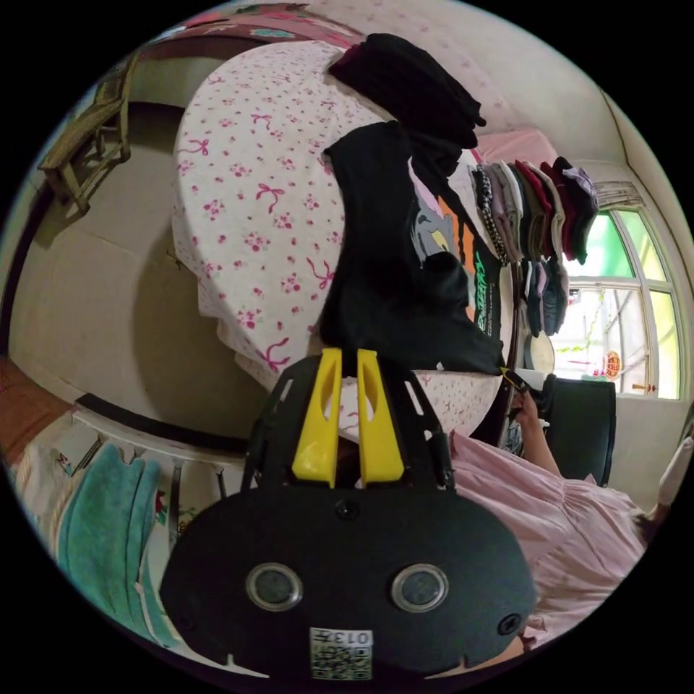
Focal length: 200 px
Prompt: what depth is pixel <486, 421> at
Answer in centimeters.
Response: About 78.2 cm.

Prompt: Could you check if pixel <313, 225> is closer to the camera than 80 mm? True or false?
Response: False

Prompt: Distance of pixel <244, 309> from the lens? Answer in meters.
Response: 0.143 m.

